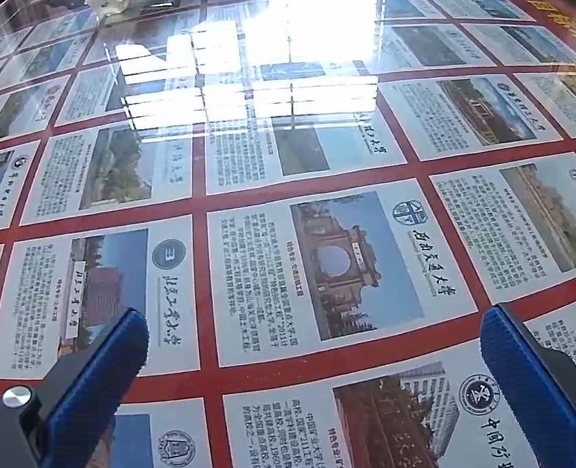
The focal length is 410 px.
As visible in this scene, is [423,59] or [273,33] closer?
[423,59]

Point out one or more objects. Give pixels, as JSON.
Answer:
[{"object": "long glass-topped table", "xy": [313, 162]}]

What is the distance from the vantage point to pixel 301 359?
0.14 meters

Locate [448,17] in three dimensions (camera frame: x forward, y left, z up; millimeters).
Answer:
(296, -136, 183)

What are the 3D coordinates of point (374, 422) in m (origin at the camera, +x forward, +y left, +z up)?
(0.122, -0.027, -0.062)

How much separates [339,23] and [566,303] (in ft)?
0.85

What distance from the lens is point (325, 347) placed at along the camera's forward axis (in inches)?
5.49

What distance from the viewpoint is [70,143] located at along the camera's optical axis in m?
0.22

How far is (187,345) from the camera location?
0.14 metres

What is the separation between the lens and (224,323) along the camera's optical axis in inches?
5.78

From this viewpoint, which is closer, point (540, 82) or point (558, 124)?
point (558, 124)

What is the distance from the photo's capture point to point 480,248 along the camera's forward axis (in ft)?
0.52

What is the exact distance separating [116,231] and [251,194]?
0.212 feet

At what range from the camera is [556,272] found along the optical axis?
0.15 metres

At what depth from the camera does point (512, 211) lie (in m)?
0.17

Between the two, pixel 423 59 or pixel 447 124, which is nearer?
pixel 447 124

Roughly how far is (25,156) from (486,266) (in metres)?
0.26

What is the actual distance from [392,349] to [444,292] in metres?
0.03
